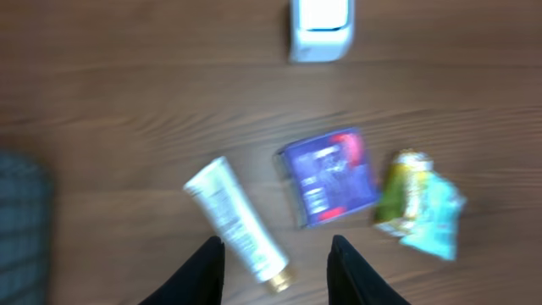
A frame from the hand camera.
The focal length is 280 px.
Input: Please tell me the depth of the purple pack at <326, 159> as seen from the camera. In mm, please.
Output: about 413 mm
Input: Left/right offset of the purple pack at <326, 159> with respect to the end effector, in mm?
Output: 81 mm right
Input: left or right for the white tube at <213, 187>
Output: left
